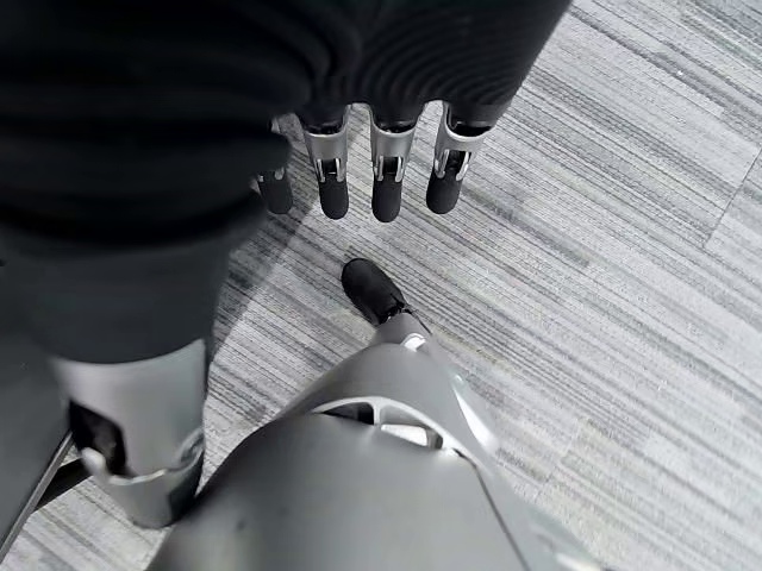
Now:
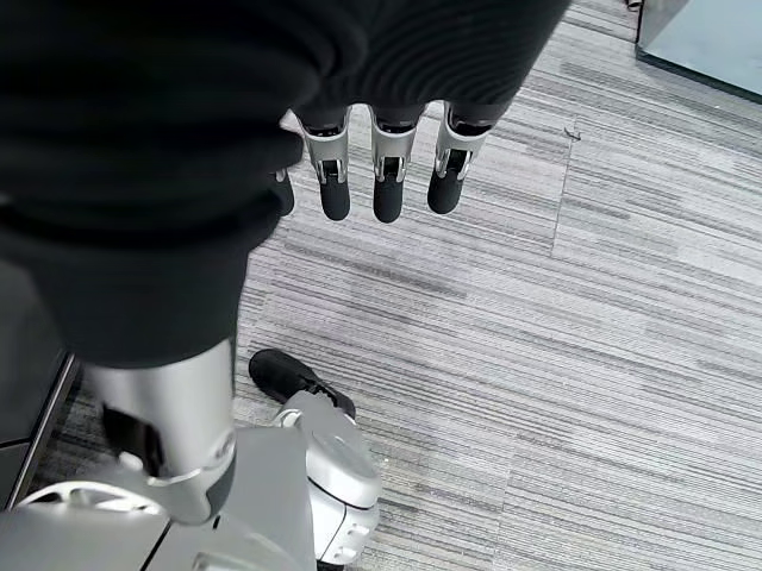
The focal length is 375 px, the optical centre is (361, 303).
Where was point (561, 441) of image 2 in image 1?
[632, 441]
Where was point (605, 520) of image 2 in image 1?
[646, 526]
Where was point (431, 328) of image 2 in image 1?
[536, 288]
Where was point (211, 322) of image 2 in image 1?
on the gripper
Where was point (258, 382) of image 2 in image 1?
[348, 288]
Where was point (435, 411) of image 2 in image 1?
[512, 370]
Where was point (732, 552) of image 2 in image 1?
out of view
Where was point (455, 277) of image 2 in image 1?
[583, 241]
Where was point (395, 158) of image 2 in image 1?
on the gripper
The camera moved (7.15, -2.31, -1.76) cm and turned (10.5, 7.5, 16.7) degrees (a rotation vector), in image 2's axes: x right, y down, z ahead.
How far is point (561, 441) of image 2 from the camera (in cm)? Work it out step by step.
Match in image 1: (632, 441)
Lens distortion: small
Corrected for the turn = (632, 441) rotated by (-10.5, -7.5, -16.7) degrees = (614, 430)
Parallax in x = 614 - 561 = 53 px
Pixels from centre = 614 - 361 = 253 px
Depth = (focal length * move right - pixels from centre * move ahead) / parallax = (375 * 7.15 - 253 * (-1.76)) / 53 = (2681.25 - (-445.28)) / 53 = 3126.53 / 53 = 59.0 cm
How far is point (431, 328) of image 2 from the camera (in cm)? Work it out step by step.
Match in image 1: (536, 288)
Lens distortion: small
Corrected for the turn = (536, 288) rotated by (-10.5, -7.5, -16.7) degrees = (478, 315)
Parallax in x = 478 - 431 = 47 px
Pixels from centre = 478 - 361 = 117 px
Depth = (focal length * move right - pixels from centre * move ahead) / parallax = (375 * 7.15 - 117 * (-1.76)) / 47 = (2681.25 - (-205.92)) / 47 = 2887.17 / 47 = 61.4 cm
